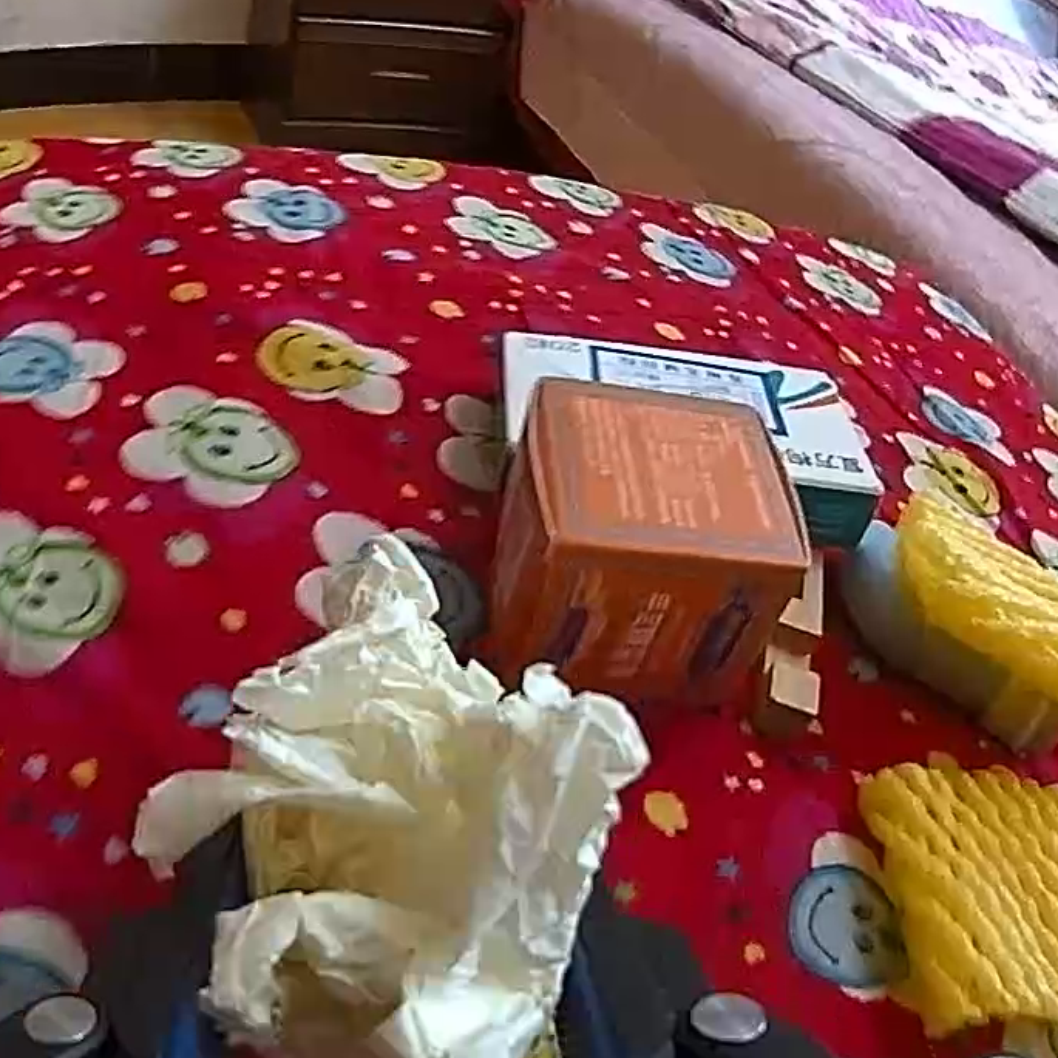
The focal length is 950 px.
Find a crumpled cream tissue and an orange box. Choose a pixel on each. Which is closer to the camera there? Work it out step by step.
Crumpled cream tissue: at (420, 814), depth ≈ 9.5 cm
Orange box: at (644, 544), depth ≈ 15.3 cm
Comparison: 9.5 < 15.3
Closer to the camera: crumpled cream tissue
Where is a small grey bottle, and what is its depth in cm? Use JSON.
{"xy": [939, 669], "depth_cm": 19.1}
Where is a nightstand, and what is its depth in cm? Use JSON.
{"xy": [397, 11], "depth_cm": 136.8}
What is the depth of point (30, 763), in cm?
15.0
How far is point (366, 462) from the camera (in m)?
0.215
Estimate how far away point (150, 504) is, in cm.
19.4
